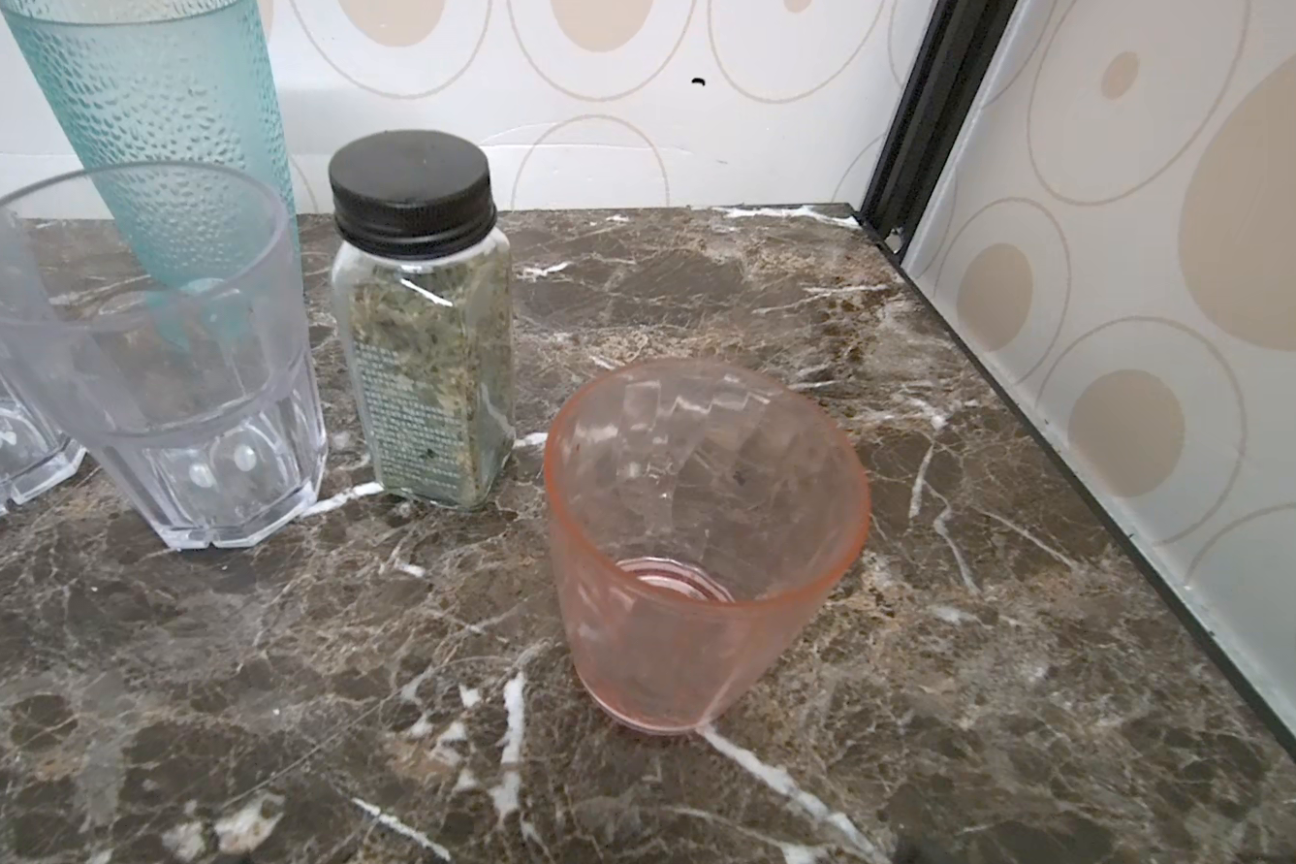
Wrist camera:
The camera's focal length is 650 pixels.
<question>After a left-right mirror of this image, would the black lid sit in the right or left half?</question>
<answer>Right.</answer>
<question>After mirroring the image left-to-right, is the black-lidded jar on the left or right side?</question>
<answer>Right.</answer>
